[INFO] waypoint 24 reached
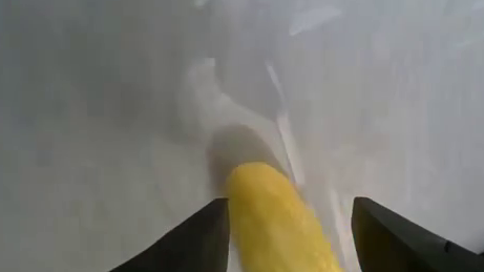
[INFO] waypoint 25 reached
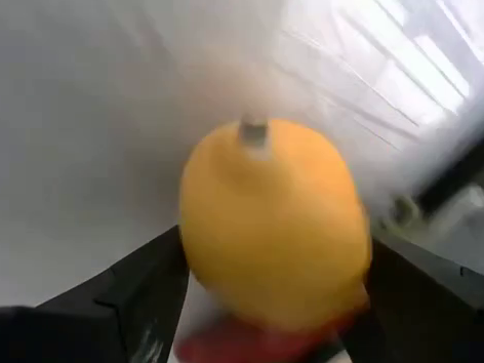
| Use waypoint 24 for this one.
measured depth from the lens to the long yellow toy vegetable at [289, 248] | 0.114 metres |
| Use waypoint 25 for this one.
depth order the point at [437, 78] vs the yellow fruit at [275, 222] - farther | the point at [437, 78] |
